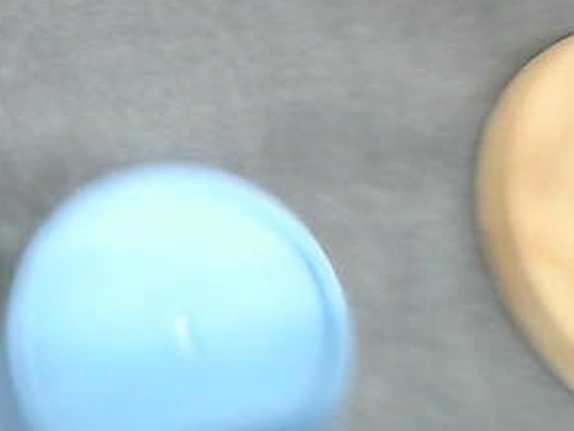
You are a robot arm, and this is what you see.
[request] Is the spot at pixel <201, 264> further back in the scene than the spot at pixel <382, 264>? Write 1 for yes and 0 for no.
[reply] 0
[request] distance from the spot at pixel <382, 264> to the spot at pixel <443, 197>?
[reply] ~1.3 in
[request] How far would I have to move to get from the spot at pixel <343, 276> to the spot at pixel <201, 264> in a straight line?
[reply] roughly 5.1 in
